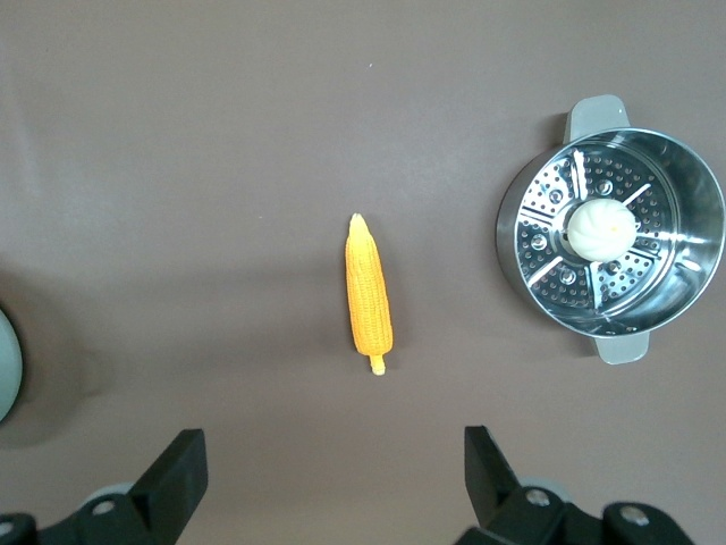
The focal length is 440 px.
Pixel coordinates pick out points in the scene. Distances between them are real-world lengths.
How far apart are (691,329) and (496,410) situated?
0.281m

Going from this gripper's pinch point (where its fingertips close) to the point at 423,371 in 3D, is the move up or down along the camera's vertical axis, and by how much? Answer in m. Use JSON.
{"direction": "down", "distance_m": 0.073}

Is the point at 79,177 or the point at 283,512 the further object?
the point at 283,512

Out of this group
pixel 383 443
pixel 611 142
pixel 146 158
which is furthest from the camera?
pixel 383 443

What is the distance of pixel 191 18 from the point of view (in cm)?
54.3

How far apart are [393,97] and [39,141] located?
1.517 ft

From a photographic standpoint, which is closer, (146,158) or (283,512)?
(146,158)

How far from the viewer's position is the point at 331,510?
2.047ft

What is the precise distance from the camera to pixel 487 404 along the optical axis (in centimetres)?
60.1

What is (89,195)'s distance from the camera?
22.59 inches

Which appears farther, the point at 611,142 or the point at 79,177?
the point at 79,177

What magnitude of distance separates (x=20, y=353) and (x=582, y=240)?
0.758m

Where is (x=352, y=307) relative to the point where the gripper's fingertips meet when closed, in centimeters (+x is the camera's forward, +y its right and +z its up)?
(39.0, -0.6, 1.9)

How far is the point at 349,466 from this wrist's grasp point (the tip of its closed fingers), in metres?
0.498

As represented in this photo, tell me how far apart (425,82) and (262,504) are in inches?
24.29

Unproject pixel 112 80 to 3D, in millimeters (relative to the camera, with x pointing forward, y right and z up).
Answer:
(554, -322, 248)

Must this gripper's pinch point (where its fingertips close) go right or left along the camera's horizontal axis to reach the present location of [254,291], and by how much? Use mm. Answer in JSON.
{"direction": "left", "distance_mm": 137}

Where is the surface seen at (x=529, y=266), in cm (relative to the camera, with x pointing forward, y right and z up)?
(57.5, 21.5, 1.1)

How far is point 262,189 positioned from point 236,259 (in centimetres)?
9.9

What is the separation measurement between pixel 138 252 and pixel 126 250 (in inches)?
0.67

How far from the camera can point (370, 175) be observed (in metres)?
0.564

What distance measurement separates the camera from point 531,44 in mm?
539

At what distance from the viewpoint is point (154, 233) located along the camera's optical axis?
0.579 metres

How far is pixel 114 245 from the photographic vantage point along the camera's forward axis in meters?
0.582

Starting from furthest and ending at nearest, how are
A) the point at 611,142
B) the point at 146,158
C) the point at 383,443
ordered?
the point at 383,443 > the point at 146,158 > the point at 611,142

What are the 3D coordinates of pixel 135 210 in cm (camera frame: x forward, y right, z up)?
(57.5, -30.3, 8.4)

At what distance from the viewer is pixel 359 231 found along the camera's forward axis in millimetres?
549
